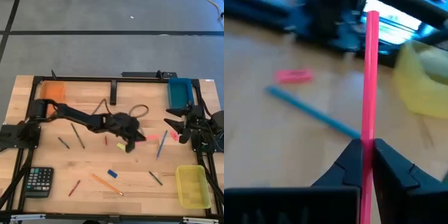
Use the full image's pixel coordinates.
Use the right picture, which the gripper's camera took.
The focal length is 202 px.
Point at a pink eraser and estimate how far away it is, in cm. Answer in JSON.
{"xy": [293, 76], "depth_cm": 28.1}
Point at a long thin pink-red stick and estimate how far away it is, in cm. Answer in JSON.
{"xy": [368, 93], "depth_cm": 11.3}
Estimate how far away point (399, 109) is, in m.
0.32
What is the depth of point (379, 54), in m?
0.38
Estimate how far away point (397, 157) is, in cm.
8.1
